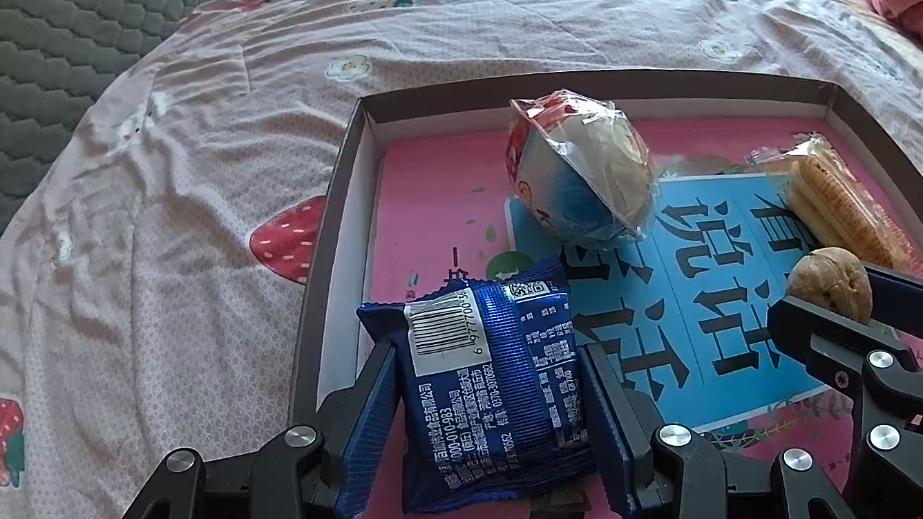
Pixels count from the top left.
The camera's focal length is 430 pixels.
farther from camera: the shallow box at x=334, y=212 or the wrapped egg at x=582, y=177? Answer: The more distant is the shallow box.
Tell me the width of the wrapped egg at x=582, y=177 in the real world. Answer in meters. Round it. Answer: 0.06 m wide.
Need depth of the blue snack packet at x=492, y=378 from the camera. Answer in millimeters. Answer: 114 mm or so.
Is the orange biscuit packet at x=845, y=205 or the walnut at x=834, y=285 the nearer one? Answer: The walnut is in front.
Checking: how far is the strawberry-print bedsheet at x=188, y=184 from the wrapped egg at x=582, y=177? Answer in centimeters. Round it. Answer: approx 24 cm
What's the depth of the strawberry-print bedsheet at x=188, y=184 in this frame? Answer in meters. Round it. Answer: Maybe 0.22 m.
